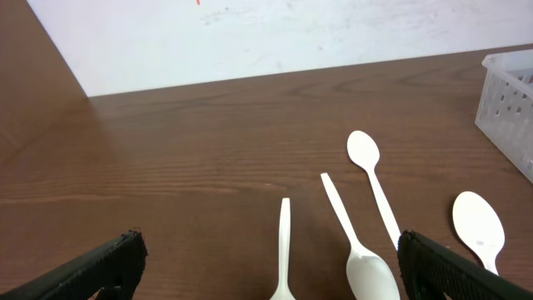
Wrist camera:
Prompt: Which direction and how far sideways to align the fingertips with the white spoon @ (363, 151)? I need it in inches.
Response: 4.8 in right

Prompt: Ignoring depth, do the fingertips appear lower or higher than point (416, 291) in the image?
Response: higher

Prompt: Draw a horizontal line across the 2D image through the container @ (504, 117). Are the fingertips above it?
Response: no

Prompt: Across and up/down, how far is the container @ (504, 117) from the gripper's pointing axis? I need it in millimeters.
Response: 266 mm right, then 28 mm down

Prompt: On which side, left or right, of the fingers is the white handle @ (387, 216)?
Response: right

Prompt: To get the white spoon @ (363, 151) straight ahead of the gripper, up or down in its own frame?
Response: down

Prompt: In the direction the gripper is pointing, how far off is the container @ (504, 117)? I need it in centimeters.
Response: approximately 21.7 cm

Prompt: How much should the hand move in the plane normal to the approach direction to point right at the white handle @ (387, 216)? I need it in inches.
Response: 4.8 in right, then 4.3 in down

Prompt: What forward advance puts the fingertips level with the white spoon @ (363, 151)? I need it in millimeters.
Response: approximately 242 mm

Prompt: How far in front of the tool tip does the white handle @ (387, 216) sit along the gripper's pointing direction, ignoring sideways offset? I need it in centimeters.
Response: approximately 14.7 cm

